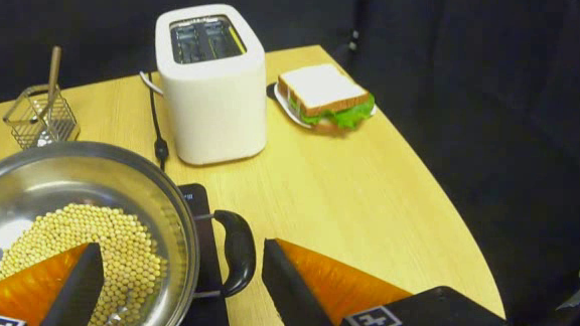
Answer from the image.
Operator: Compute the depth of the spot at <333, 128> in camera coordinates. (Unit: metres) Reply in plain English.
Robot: Close to 0.467m.
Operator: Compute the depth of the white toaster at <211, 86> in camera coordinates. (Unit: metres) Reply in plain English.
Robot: Close to 0.335m.
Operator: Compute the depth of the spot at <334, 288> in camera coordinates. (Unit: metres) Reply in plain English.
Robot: Close to 0.115m.
